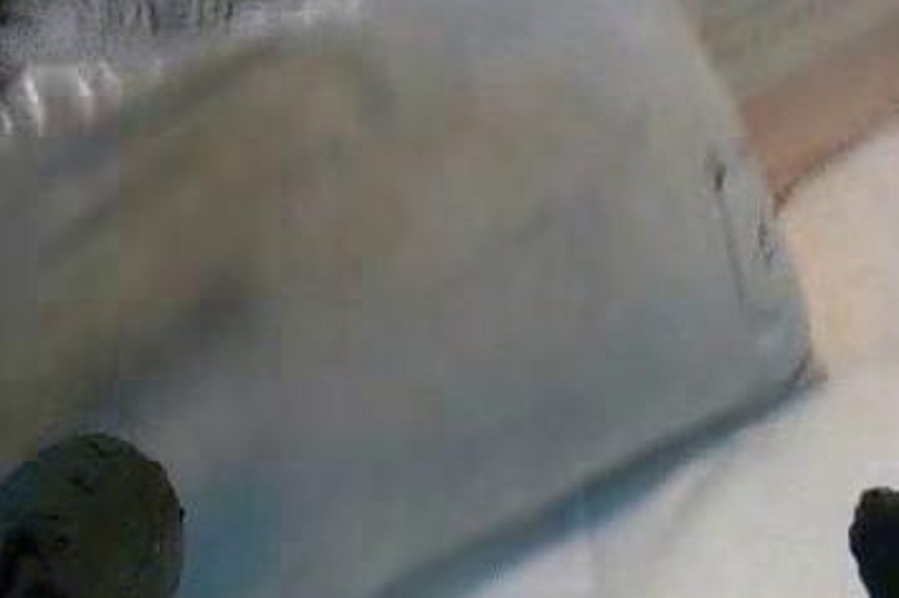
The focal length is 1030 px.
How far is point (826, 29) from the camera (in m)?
0.802
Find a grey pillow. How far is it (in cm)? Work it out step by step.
Pixel: (419, 262)
Endpoints: (228, 47), (437, 558)
Size in the image = √((437 − 228)² + (558 − 47)²) = 552 px
Actual size ≈ 19.6 cm
Distance from the camera = focal length × actual size / size in the image = 1030 × 19.6 / 552 = 36.6 cm
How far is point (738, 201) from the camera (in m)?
0.433
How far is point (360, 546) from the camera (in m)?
0.372
